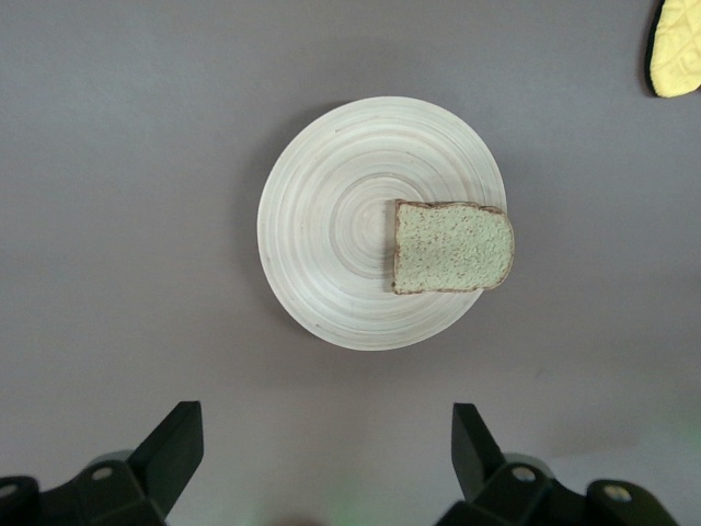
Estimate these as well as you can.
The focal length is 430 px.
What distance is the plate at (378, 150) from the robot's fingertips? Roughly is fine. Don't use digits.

Fifteen inches.

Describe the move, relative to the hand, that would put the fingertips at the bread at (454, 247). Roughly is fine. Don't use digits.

Right by five inches / up by two inches / forward by fourteen inches.

